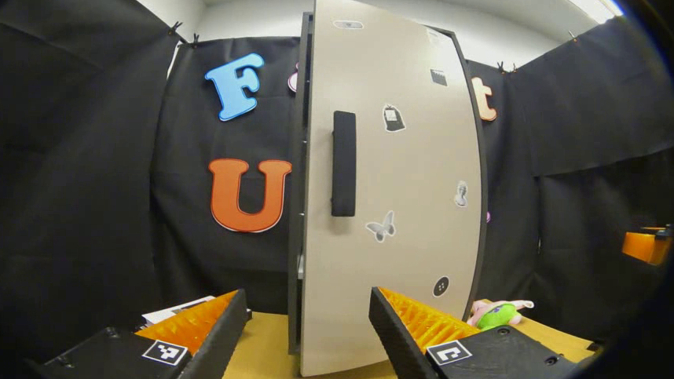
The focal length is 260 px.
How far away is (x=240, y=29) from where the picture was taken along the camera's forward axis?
121.7cm

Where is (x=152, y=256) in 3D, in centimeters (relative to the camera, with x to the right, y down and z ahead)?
(-68.0, 29.7, 72.1)

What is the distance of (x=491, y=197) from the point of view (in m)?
0.968

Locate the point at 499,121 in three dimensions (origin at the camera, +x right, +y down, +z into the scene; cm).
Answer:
(81.3, -37.0, 101.8)

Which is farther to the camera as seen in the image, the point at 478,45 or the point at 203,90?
the point at 478,45

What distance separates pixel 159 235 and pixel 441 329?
98.5 centimetres

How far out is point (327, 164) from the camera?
12.33 inches

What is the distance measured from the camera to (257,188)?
2.685 feet

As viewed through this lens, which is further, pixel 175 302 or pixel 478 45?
pixel 478 45

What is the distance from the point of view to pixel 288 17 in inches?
49.04

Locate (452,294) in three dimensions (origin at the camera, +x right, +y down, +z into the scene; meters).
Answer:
(0.222, 0.225, 0.402)

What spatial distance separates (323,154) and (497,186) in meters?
1.000

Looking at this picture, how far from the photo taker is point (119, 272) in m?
0.567

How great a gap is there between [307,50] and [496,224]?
105.4 centimetres

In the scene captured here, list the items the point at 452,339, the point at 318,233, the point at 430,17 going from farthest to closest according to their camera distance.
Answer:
the point at 430,17 > the point at 318,233 > the point at 452,339

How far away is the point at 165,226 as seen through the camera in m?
0.769

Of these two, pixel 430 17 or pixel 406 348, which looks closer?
pixel 406 348

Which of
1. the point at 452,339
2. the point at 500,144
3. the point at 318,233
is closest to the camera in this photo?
the point at 452,339

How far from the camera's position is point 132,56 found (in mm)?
585

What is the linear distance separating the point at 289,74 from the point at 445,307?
1.055 m

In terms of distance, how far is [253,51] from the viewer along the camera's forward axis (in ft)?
3.123

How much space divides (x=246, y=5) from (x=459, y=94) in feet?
5.825

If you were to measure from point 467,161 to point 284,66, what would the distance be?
89.6 cm
